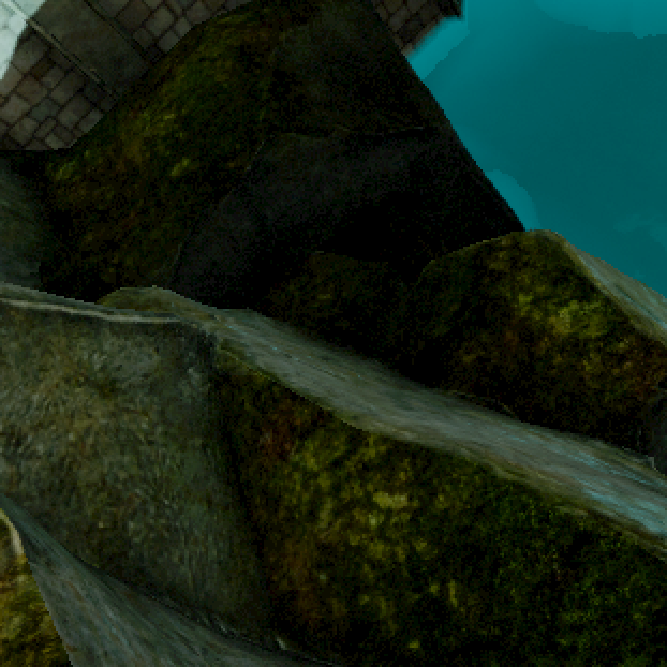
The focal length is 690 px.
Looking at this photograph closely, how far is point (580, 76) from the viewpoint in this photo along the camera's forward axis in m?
12.9

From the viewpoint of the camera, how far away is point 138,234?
711 cm

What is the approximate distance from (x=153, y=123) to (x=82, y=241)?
65.0 inches

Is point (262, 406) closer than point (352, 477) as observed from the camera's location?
No

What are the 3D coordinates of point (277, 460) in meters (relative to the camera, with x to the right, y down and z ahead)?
(-0.28, 0.59, 3.31)

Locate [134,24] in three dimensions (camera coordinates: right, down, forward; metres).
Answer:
(-2.80, -4.33, 9.05)

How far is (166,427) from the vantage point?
10.9ft

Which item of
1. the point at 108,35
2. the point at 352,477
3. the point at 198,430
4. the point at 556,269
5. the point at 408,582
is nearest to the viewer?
the point at 408,582

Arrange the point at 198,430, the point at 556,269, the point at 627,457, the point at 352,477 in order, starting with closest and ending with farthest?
the point at 352,477, the point at 198,430, the point at 627,457, the point at 556,269

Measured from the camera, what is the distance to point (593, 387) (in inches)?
191

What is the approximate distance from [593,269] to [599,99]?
347 inches

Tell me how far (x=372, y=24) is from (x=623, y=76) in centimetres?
621

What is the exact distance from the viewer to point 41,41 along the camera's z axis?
28.1ft

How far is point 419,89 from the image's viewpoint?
861 centimetres

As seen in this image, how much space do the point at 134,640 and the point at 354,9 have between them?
27.3 feet

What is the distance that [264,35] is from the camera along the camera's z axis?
7733 mm

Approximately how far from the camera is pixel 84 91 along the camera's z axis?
9.30 m

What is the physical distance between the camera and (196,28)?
26.8 ft

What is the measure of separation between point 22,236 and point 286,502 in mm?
5502

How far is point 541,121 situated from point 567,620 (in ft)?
39.1

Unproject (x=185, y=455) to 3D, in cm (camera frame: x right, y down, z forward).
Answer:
(-73, 58, 332)

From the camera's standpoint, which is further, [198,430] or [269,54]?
[269,54]
